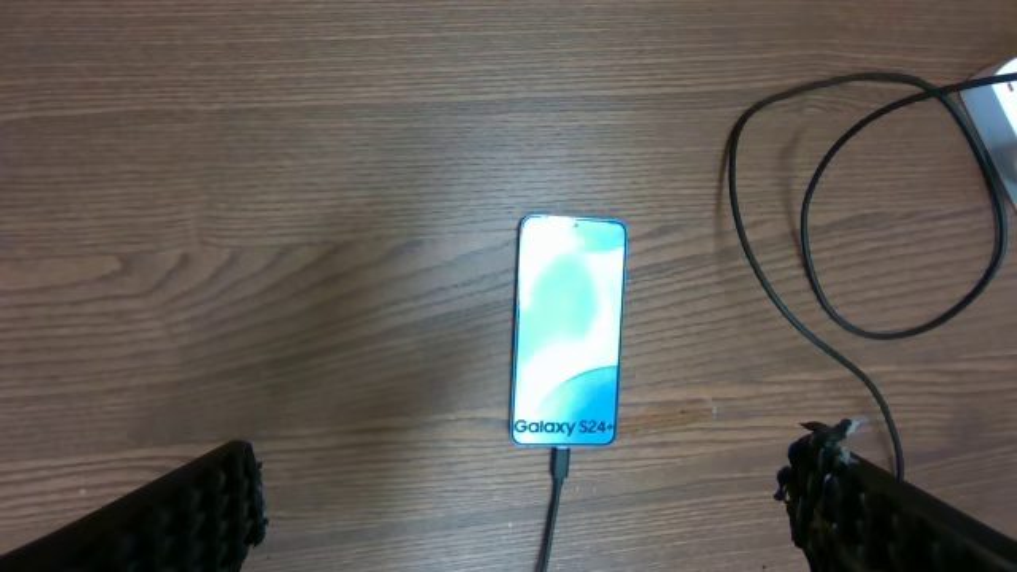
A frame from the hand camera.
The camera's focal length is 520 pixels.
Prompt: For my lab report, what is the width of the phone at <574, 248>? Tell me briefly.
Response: In reality, the phone at <574, 248> is 7.3 centimeters wide.

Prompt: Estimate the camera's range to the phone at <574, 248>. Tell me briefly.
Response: The distance between the lens and the phone at <574, 248> is 35.3 centimeters.

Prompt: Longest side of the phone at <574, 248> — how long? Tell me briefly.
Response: The maximum extent of the phone at <574, 248> is roughly 15.6 centimeters.

